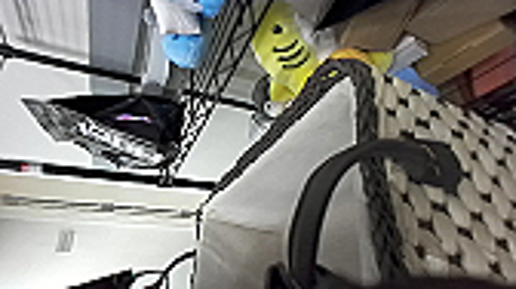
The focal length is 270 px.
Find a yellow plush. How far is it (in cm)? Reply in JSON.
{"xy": [287, 53], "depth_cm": 47.6}
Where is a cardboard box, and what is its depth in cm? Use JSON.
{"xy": [443, 19], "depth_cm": 38.7}
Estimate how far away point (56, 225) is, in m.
2.313
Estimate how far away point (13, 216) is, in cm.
215.8
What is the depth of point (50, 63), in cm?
75.5
